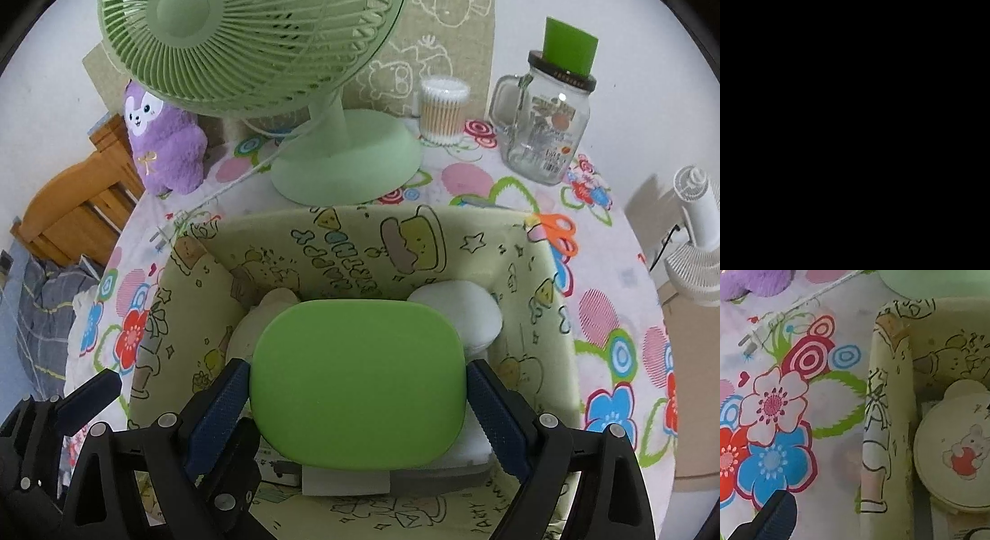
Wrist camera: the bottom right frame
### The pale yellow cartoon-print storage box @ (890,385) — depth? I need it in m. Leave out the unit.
0.130

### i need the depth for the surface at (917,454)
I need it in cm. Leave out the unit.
16.2

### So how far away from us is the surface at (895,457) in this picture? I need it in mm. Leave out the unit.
117

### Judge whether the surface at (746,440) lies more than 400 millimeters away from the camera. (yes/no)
No.

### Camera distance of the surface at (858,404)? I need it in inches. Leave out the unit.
9.1

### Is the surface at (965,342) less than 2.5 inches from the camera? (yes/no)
No.

